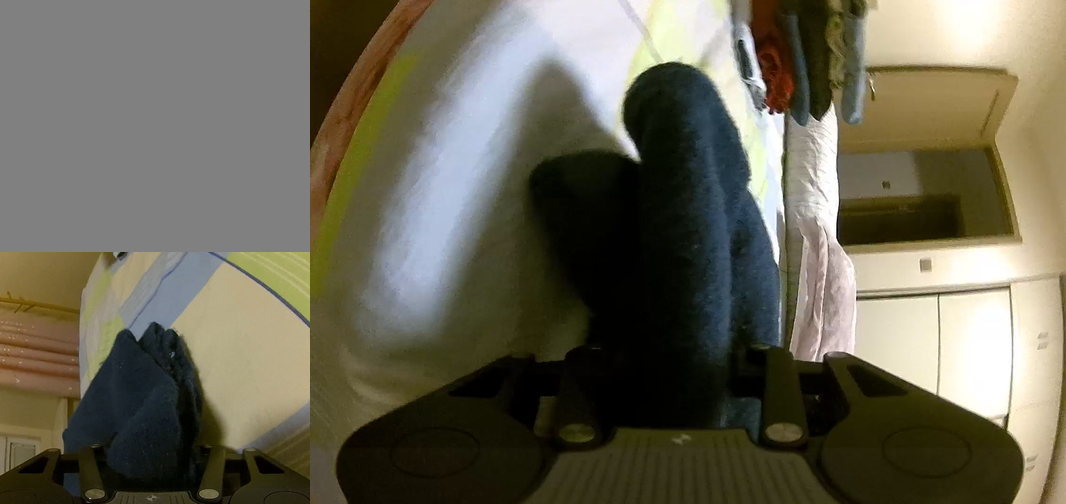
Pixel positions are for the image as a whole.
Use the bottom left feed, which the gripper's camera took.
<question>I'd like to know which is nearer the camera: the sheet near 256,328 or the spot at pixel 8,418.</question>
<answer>The sheet near 256,328</answer>
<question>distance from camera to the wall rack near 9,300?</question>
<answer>102.3 cm</answer>
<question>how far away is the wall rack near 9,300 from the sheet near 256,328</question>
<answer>154.1 cm</answer>
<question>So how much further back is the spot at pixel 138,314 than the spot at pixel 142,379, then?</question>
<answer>11.5 cm</answer>
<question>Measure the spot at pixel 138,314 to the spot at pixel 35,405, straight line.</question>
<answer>131.3 cm</answer>
